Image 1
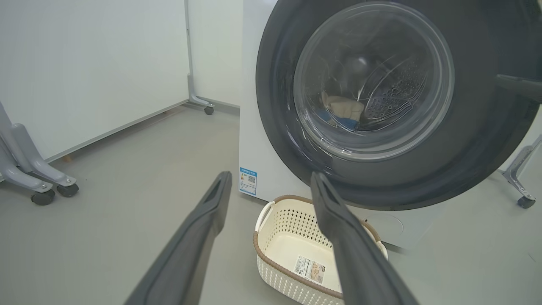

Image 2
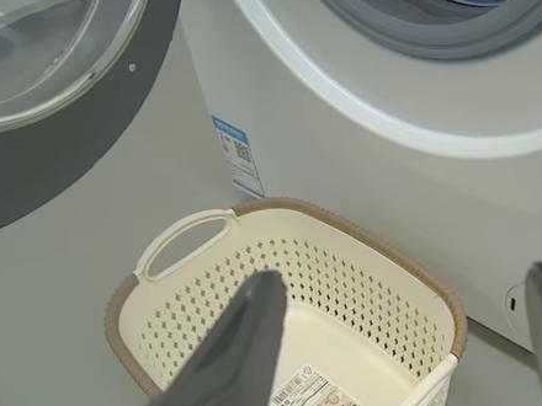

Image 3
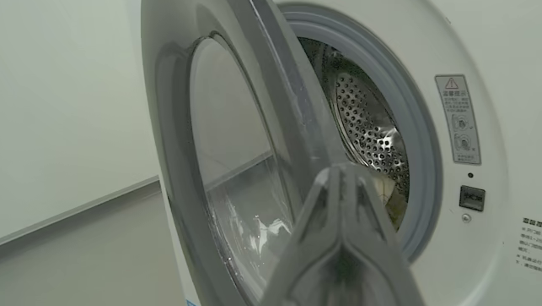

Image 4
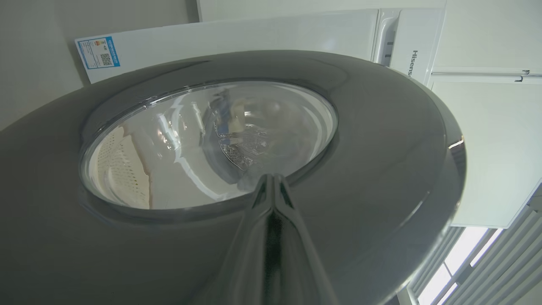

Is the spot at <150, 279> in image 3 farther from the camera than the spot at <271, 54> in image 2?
Yes
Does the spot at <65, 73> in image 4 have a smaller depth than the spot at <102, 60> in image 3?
Yes
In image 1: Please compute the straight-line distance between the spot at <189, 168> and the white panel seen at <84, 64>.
Around 60.8 cm
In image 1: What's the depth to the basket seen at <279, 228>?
Around 64.3 cm
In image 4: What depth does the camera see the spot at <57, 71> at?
Around 51.3 cm
